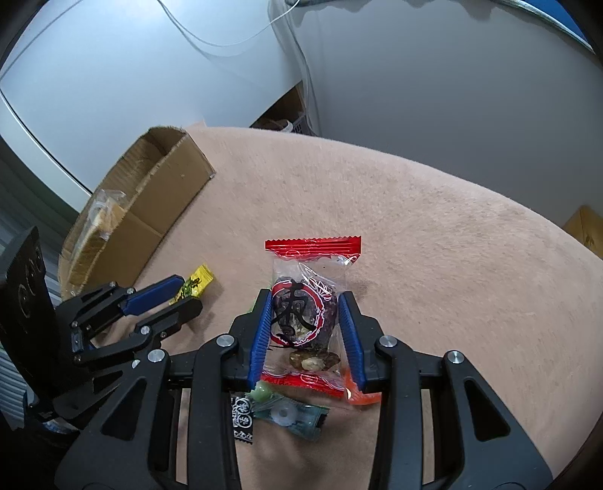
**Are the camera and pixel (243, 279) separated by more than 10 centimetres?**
yep

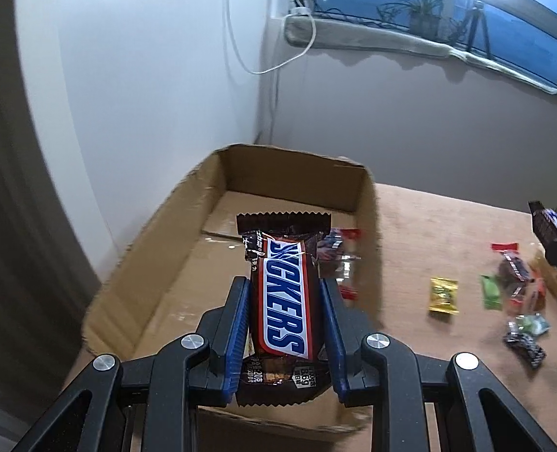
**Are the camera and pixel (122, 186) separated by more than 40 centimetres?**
nope

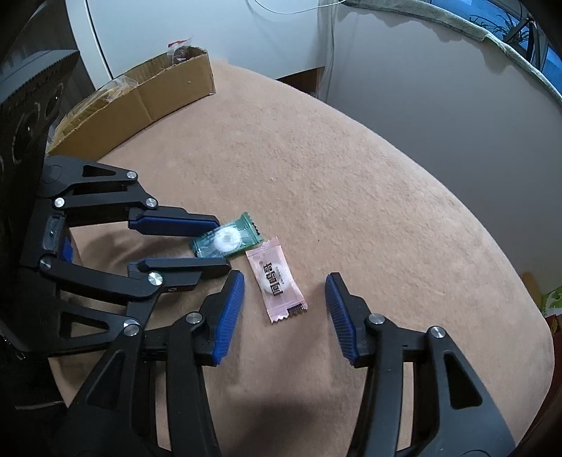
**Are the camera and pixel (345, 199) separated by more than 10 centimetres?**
yep

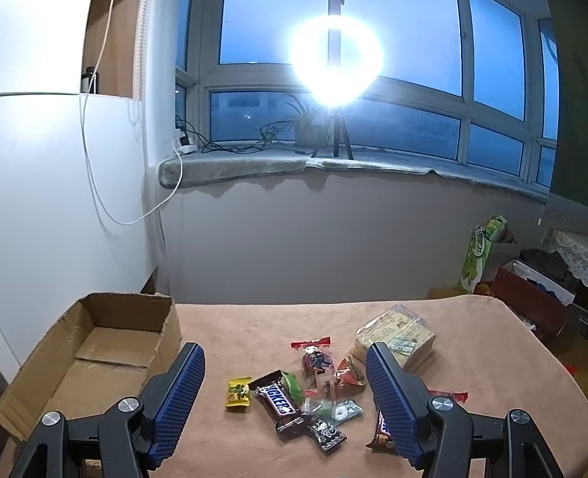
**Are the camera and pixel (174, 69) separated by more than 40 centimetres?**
yep

